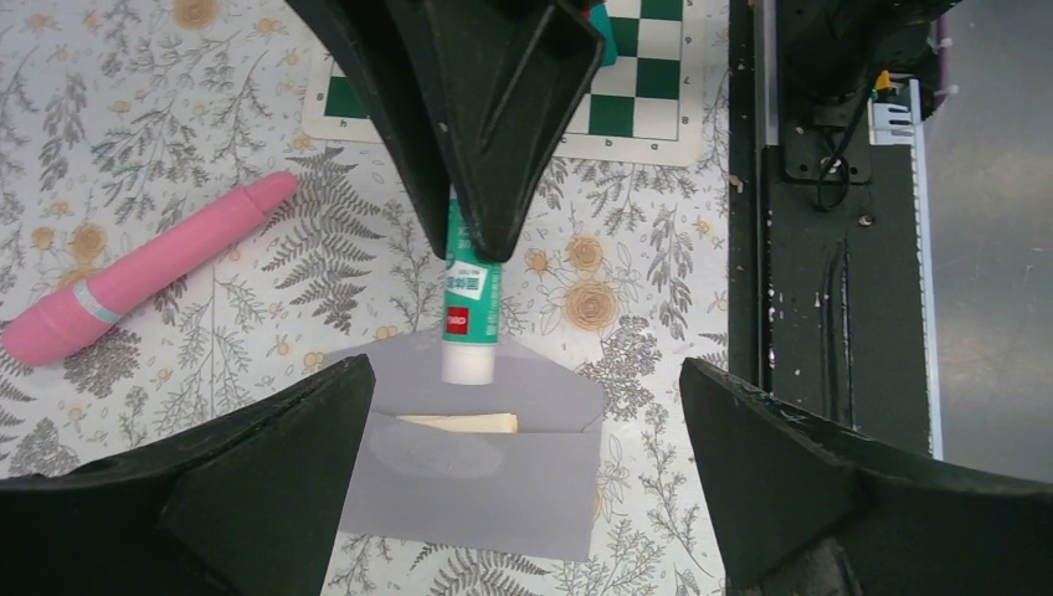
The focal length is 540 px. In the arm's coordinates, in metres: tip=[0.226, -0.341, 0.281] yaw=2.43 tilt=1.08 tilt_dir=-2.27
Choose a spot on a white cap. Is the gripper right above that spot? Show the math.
White cap: at (470, 359)
Going straight down, the gripper lands at: (532, 400)
Gap right in the picture ~ -0.017 m
Gap up in the picture ~ 0.005 m
Picture right, in the arm's axes = (cos(yaw), sin(yaw)) = (cos(2.43), sin(2.43)) = (-0.757, 0.653)
Picture up, in the arm's axes = (-sin(yaw), cos(yaw)) = (-0.653, -0.757)
Move = gap right * picture right + gap up * picture up = -0.017 * (-0.757, 0.653) + 0.005 * (-0.653, -0.757) = (0.010, -0.015) m
Goal = tip + move = (0.226, -0.341) + (0.010, -0.015) = (0.236, -0.356) m
Distance to move = sqrt(0.010**2 + (-0.015)**2) = 0.018 m
Lined up (within 0.02 m)? 0.018 < 0.02, so yes
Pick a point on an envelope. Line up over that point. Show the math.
Envelope: at (492, 491)
Going straight down, the gripper lands at: (532, 400)
Gap right in the picture ~ -0.030 m
Gap up in the picture ~ -0.067 m
Picture right, in the arm's axes = (cos(yaw), sin(yaw)) = (cos(2.43), sin(2.43)) = (-0.757, 0.653)
Picture up, in the arm's axes = (-sin(yaw), cos(yaw)) = (-0.653, -0.757)
Move = gap right * picture right + gap up * picture up = -0.030 * (-0.757, 0.653) + (-0.067) * (-0.653, -0.757) = (0.066, 0.031) m
Goal = tip + move = (0.226, -0.341) + (0.066, 0.031) = (0.292, -0.310) m
Distance to move = sqrt(0.066**2 + 0.031**2) = 0.073 m
Lined up before the move (within 0.02 m)? 0.073 >= 0.02, so no
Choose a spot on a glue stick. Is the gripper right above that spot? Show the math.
Glue stick: at (473, 273)
Going straight down, the gripper lands at: (532, 400)
Gap right in the picture ~ -0.016 m
Gap up in the picture ~ 0.032 m
Picture right, in the arm's axes = (cos(yaw), sin(yaw)) = (cos(2.43), sin(2.43)) = (-0.757, 0.653)
Picture up, in the arm's axes = (-sin(yaw), cos(yaw)) = (-0.653, -0.757)
Move = gap right * picture right + gap up * picture up = -0.016 * (-0.757, 0.653) + 0.032 * (-0.653, -0.757) = (-0.009, -0.035) m
Goal = tip + move = (0.226, -0.341) + (-0.009, -0.035) = (0.217, -0.376) m
Distance to move = sqrt((-0.009)**2 + (-0.035)**2) = 0.036 m
Lined up (within 0.02 m)? 0.036 >= 0.02, so no
